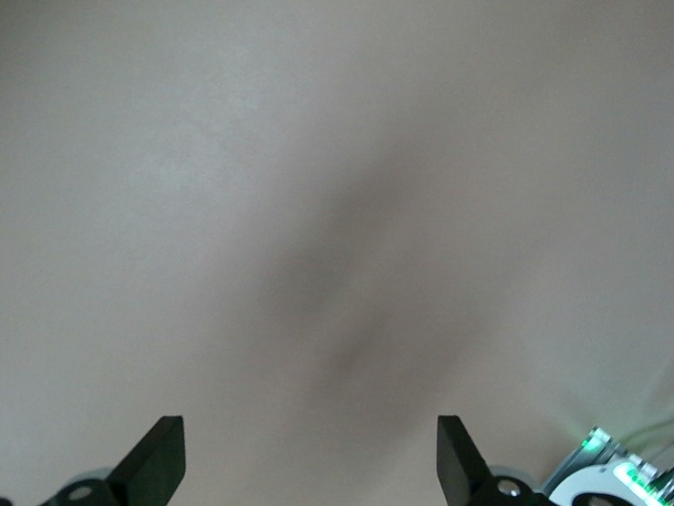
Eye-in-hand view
Looking at this photo, what's the depth of pixel (16, 12)?
A) 15.3 inches B) 23.6 inches
=> A
In terms of distance to the camera, which is greater: pixel (342, 408) or pixel (3, 11)?
A) pixel (3, 11) B) pixel (342, 408)
=> B
Can you tell how far pixel (211, 17) is from the camera?
A) 16.4 inches B) 23.1 inches C) 11.7 inches D) 32.4 inches
=> A
In the actual world, pixel (196, 460) is how far from pixel (584, 31)?
A) 26.6 inches B) 12.6 inches C) 117.8 inches D) 55.9 inches
=> A
Pixel (603, 360) is how far from the camera?
A) 14.8 inches B) 23.1 inches
=> B
For this image, determine the depth of pixel (584, 31).
A) 19.2 inches B) 56.7 inches C) 33.0 inches
=> A
distance from camera to pixel (196, 460)?
A) 14.2 inches B) 19.9 inches
=> B
how far is it pixel (603, 360) to pixel (211, 17)
A) 13.3 inches B) 25.3 inches
=> B
